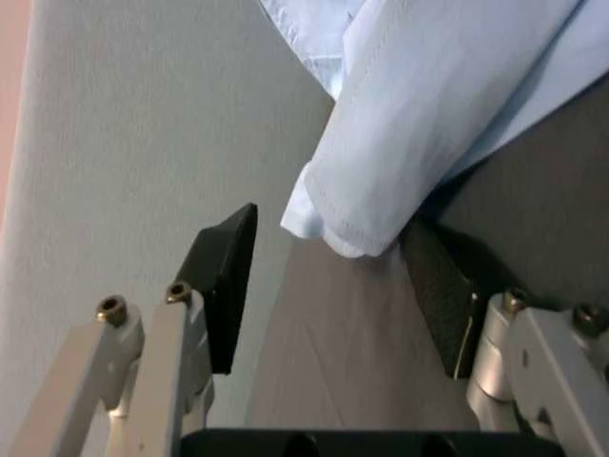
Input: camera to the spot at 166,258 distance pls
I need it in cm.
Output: Maybe 41.5 cm.
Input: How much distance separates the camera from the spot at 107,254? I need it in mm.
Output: 401 mm, roughly.
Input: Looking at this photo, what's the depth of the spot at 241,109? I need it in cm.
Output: Looks like 39.5 cm.
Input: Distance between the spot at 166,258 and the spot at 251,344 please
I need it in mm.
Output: My estimate is 157 mm.
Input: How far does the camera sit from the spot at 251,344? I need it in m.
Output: Around 0.468 m.
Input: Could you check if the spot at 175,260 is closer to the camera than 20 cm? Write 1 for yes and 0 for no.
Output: 0
